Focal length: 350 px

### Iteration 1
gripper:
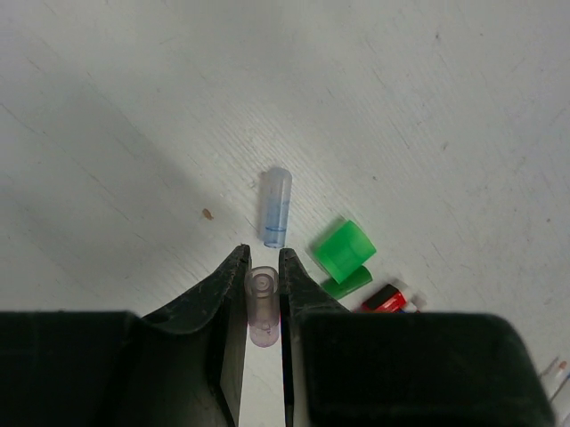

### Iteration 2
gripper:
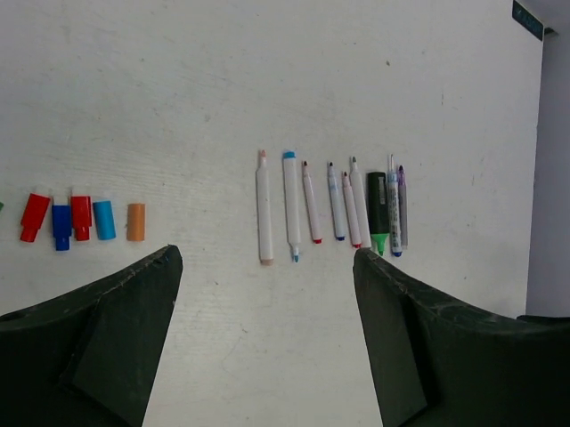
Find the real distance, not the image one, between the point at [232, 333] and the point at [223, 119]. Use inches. 7.9
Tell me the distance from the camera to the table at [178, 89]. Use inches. 12.0
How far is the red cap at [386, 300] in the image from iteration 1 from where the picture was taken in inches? 8.7
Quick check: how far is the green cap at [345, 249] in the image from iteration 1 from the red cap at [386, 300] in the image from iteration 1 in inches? 1.9
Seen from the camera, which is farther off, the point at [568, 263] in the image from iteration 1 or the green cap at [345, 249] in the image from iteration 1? point at [568, 263] in the image from iteration 1
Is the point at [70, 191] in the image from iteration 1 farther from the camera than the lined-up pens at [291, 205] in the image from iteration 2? nope
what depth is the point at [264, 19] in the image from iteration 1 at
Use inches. 7.0
